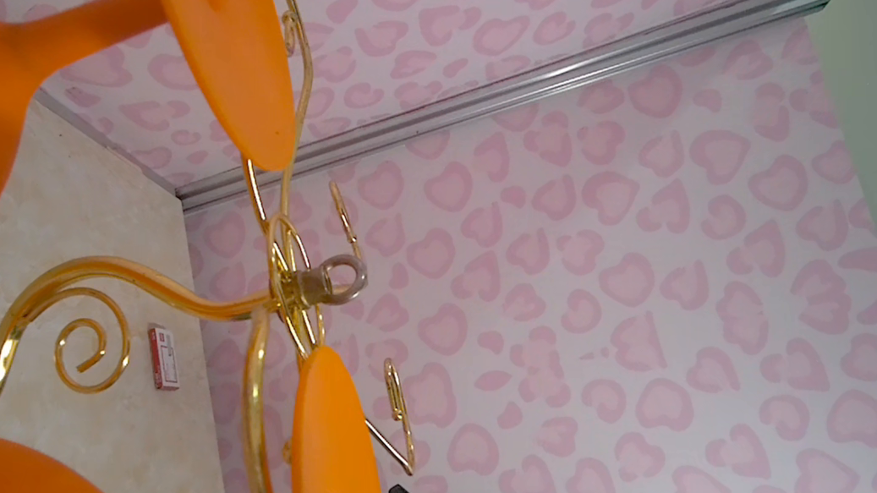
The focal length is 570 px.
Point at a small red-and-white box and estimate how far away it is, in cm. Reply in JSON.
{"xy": [163, 352], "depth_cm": 70.4}
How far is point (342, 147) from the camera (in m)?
0.86
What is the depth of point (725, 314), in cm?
76.6
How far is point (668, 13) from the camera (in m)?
0.77
